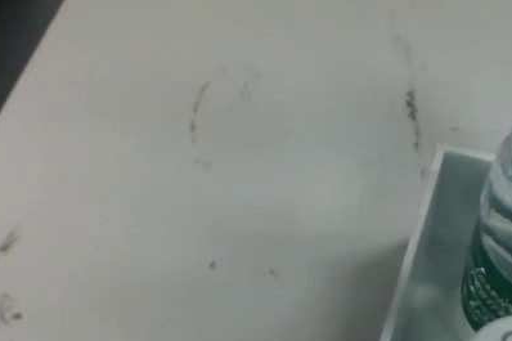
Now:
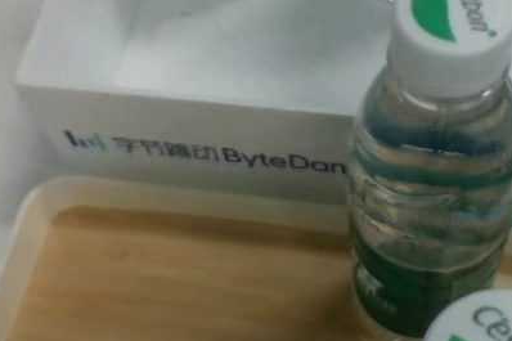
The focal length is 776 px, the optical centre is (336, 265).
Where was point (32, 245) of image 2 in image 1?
out of view
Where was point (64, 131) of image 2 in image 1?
out of view
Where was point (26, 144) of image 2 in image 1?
out of view
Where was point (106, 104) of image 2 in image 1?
out of view
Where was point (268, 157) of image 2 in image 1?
out of view
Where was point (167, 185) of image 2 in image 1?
out of view
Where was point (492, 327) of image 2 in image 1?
moved
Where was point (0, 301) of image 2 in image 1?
out of view
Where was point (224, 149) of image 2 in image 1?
out of view
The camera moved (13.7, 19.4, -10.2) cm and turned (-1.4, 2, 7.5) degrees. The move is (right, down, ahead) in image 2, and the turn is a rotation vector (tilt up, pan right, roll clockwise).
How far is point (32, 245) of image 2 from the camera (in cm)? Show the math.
Match in image 1: out of view, so can't triangulate
Estimated depth ≈ 39.1 cm
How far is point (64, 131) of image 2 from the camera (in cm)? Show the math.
Match in image 1: out of view, so can't triangulate
Estimated depth ≈ 37.0 cm
